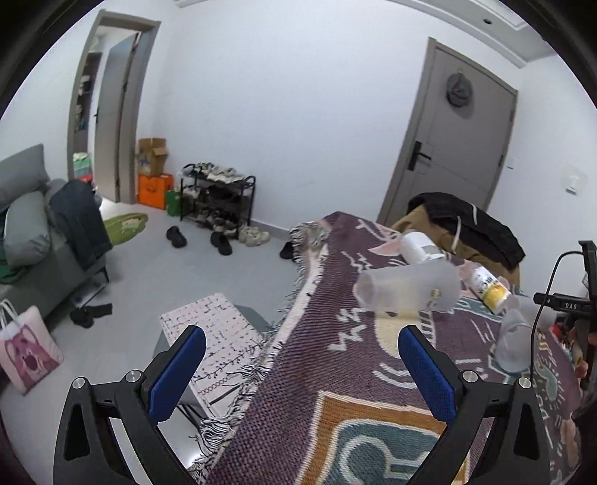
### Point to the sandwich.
not in frame

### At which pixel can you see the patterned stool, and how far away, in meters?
(212, 343), 0.53 m

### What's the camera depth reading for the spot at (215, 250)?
1.66 m

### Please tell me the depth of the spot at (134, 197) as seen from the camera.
1.95 m

